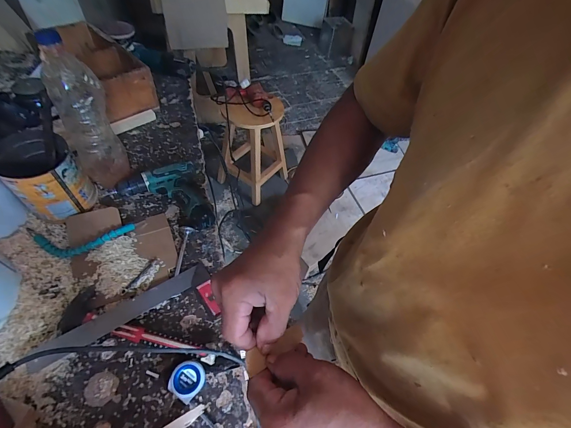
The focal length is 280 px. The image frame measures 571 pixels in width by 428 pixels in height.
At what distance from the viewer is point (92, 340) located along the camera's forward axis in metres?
0.481

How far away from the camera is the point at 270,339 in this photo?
24.3cm

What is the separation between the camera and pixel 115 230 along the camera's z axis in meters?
0.590

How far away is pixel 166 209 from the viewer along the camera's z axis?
2.195 feet

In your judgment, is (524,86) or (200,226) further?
(200,226)

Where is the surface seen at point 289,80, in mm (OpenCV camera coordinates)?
(41, -1231, 2560)

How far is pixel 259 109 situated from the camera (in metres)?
1.285

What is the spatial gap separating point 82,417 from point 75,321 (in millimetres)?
151

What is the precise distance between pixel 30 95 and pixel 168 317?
2.401ft

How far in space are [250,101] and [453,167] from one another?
126.9cm

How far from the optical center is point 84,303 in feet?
1.671

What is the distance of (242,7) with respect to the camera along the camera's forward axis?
1529 millimetres

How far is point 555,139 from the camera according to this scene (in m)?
0.134

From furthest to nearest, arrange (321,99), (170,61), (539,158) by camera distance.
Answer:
(321,99) → (170,61) → (539,158)

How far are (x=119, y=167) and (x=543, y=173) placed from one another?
0.740 metres

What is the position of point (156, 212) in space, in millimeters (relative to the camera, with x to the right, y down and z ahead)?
(-305, -4, 661)

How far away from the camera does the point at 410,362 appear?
228mm

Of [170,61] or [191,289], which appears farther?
[170,61]

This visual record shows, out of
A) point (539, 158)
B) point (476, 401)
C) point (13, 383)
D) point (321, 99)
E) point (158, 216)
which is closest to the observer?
point (539, 158)

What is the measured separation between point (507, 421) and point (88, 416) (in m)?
0.551

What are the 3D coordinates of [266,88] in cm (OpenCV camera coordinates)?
(-17.2, -111.7, 247.8)

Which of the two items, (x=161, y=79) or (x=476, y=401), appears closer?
(x=476, y=401)

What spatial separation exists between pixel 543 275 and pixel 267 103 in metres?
1.251
